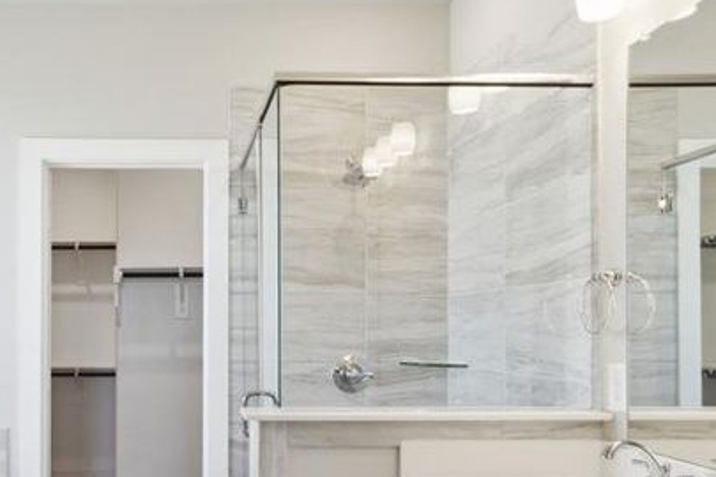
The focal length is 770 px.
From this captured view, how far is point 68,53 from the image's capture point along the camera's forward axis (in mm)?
3225

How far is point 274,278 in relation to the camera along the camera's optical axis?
263 centimetres

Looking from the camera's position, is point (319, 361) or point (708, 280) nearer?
point (708, 280)

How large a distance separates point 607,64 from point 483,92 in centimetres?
46

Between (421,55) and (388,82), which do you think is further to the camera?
(421,55)

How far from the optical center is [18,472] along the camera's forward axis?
2956mm

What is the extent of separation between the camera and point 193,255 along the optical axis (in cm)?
505

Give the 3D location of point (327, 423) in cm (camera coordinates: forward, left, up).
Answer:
(203, 8, -49)

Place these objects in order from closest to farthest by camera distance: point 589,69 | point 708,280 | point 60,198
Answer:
point 708,280 < point 589,69 < point 60,198

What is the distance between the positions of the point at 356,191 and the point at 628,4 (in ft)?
3.04

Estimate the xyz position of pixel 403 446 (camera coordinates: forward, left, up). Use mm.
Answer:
(2072, -116, -554)

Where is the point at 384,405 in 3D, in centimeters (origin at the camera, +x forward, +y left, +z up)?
(261, -8, -56)

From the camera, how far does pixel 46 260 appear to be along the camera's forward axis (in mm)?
3144

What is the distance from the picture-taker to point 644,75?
7.14ft

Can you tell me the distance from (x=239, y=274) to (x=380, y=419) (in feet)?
4.35

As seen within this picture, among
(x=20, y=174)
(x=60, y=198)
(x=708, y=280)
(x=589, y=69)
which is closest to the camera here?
(x=708, y=280)

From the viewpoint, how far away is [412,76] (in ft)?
8.48

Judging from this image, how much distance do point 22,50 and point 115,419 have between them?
9.99ft

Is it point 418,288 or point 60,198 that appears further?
point 60,198

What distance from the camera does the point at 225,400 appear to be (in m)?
3.19

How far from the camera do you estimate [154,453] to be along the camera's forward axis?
15.8 ft

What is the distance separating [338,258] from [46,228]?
1.37 meters

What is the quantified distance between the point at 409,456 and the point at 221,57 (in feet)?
6.61
